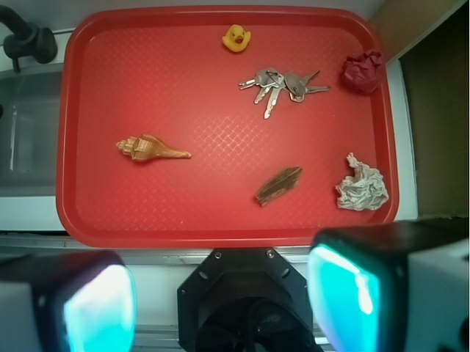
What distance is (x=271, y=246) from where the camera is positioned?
11.03 inches

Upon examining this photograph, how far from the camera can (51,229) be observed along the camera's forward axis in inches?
11.22

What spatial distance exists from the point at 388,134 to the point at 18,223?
0.477 m

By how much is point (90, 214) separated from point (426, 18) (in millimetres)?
430

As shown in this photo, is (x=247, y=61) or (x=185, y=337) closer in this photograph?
(x=185, y=337)

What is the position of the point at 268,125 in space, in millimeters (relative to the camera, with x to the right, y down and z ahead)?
(56, -67, 300)

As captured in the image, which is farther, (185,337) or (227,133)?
(227,133)

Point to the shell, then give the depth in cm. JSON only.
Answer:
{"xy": [149, 149], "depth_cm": 26.8}

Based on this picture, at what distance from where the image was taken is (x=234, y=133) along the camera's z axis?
0.977ft

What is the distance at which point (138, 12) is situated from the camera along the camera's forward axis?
0.298 metres

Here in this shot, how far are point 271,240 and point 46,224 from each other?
0.274 meters

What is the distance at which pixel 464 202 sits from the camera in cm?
23.7

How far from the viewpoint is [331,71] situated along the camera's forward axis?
30.9 centimetres

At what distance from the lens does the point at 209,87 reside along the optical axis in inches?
11.91

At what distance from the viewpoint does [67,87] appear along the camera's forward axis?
28.7cm

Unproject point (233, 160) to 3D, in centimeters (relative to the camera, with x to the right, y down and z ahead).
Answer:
(1.2, -2.3, 29.5)
